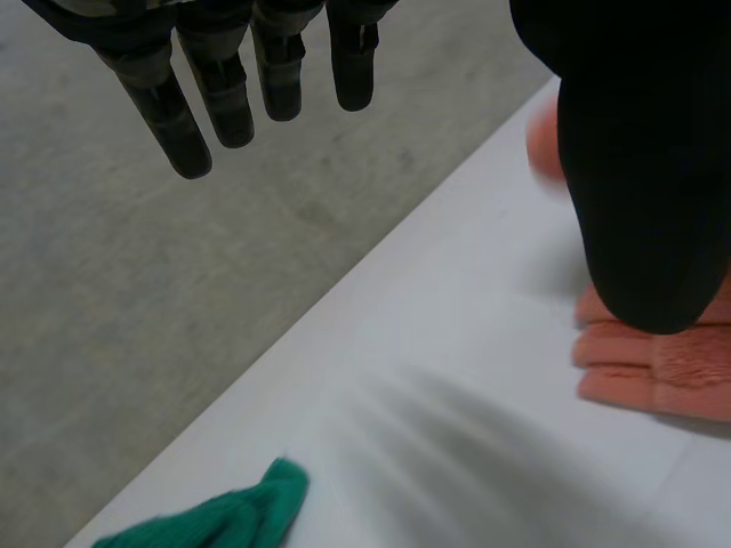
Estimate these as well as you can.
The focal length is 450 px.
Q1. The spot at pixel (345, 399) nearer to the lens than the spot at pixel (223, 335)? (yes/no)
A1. yes

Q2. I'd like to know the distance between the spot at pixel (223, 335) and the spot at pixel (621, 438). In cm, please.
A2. 53.9 centimeters

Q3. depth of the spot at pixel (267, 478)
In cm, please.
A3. 35.3 centimeters

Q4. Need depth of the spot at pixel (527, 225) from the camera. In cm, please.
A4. 44.1 centimeters

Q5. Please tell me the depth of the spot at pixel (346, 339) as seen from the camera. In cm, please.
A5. 50.9 centimeters

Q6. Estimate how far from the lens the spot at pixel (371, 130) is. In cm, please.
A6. 70.8 centimeters

